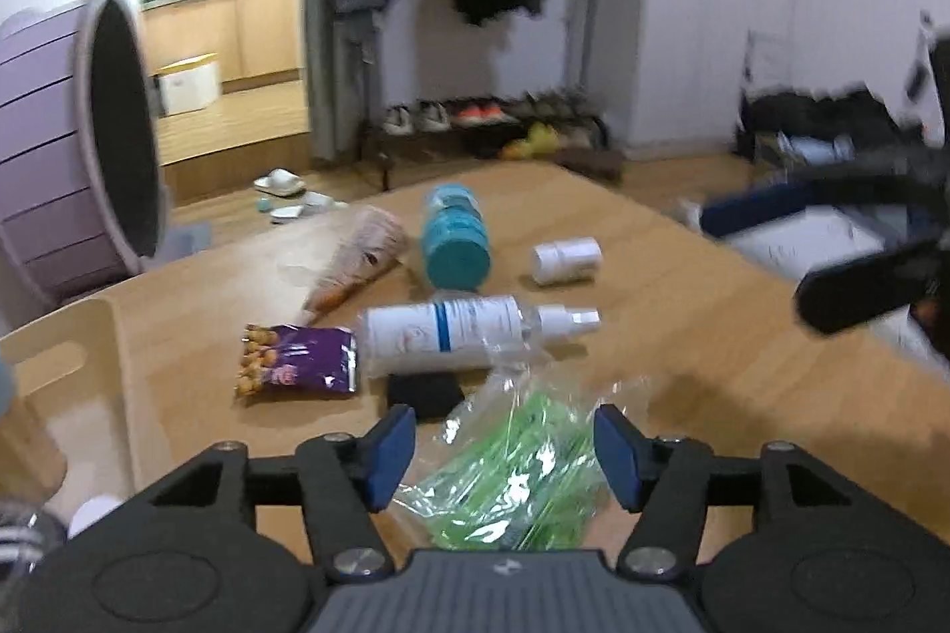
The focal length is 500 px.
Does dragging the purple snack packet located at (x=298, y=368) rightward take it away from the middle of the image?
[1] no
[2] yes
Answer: 1
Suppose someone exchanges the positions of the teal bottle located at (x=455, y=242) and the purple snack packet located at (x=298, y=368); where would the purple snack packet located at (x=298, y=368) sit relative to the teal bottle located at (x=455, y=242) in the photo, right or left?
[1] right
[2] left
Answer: 1
